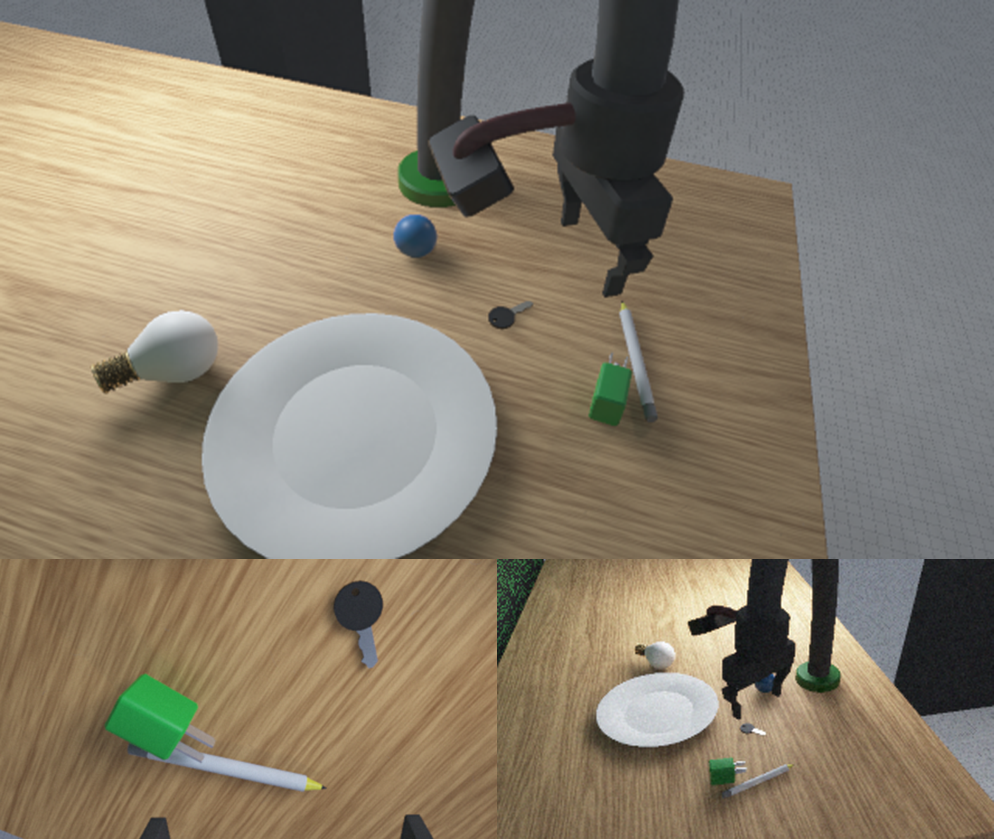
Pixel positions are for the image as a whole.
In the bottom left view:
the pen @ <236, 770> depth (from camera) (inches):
9
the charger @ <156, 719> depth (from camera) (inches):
7
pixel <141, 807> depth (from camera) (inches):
10
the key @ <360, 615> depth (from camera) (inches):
7
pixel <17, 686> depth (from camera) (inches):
9
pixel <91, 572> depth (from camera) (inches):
8
